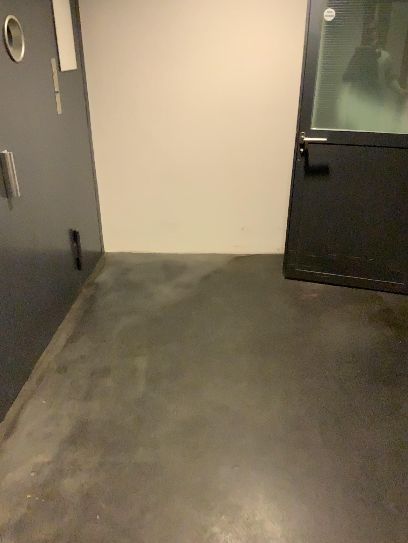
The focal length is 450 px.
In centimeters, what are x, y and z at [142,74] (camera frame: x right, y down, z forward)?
(-42, -133, 314)

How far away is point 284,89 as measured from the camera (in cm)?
316

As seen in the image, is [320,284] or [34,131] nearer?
[34,131]

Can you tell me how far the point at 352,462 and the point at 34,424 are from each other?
4.48 ft

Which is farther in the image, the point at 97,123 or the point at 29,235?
the point at 97,123

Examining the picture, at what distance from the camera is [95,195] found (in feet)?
11.5

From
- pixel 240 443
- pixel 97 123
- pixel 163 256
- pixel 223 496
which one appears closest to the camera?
pixel 223 496

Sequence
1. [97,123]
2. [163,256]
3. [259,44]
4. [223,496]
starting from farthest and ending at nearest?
[163,256] → [97,123] → [259,44] → [223,496]

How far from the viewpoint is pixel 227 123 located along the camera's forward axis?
3275 mm

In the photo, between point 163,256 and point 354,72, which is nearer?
point 354,72

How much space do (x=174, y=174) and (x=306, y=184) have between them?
103 centimetres

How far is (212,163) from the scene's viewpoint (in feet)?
11.2

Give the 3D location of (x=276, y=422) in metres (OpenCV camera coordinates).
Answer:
(0.32, 0.70, 2.01)

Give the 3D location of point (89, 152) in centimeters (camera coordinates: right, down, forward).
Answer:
(-84, -83, 334)

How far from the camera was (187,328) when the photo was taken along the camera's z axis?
2713 mm

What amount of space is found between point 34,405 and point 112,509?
70cm

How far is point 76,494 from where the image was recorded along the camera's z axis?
1699 mm

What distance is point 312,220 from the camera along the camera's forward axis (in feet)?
10.0

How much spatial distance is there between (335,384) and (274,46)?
222 cm

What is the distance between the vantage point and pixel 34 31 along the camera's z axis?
2281 millimetres

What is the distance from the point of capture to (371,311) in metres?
2.84

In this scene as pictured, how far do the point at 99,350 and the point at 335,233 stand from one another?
66.7 inches

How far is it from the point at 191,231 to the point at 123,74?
1255 mm
